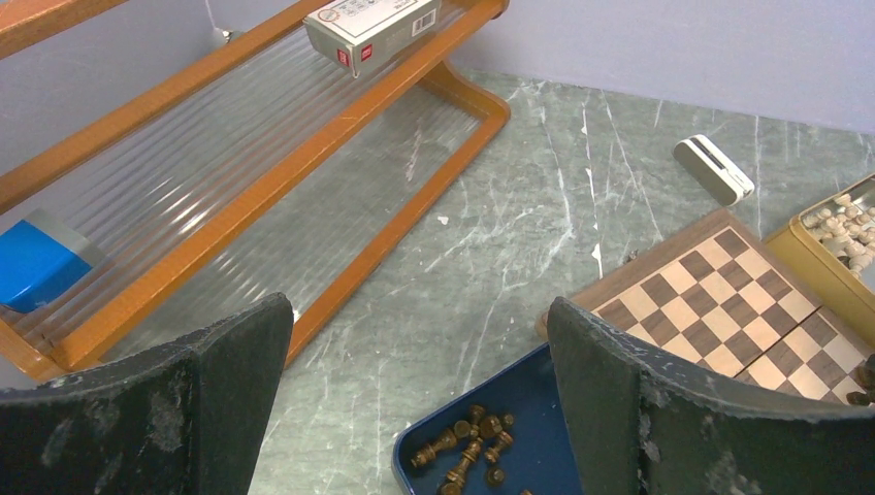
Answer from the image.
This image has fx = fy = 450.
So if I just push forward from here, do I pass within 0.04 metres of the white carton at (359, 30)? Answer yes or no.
No.
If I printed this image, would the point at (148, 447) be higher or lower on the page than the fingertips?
Lower.
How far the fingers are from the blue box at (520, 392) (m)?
Approx. 0.300 metres.
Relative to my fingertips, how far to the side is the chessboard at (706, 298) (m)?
Right: 0.286 metres.
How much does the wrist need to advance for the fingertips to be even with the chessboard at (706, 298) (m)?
Approx. 0.174 metres.
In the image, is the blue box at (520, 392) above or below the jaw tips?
Below.
